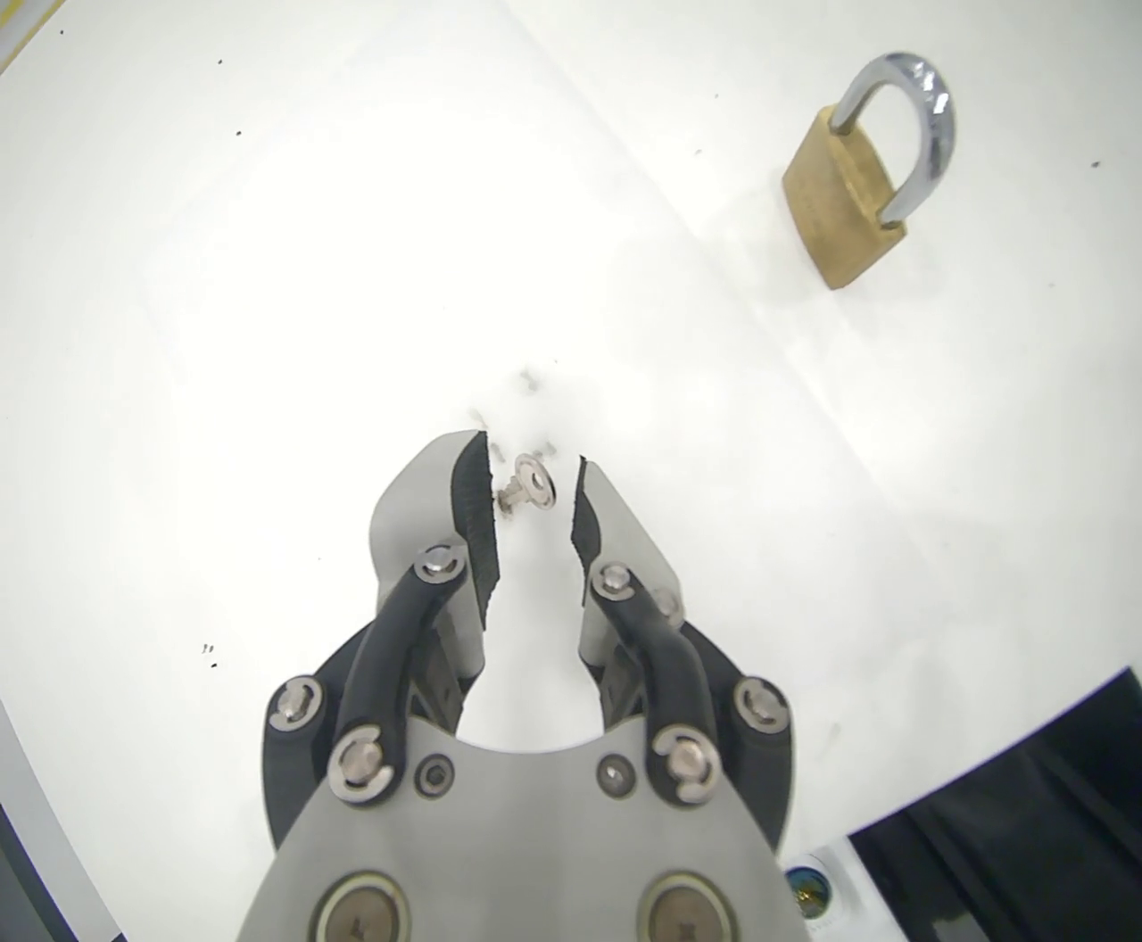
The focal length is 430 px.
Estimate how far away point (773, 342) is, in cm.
14.8
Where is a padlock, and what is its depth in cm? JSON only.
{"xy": [848, 204], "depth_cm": 12.0}
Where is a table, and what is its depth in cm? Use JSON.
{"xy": [221, 266], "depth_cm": 18.4}
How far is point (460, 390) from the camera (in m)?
0.166
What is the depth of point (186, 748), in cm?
19.0
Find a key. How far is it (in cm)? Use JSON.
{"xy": [527, 483], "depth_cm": 15.6}
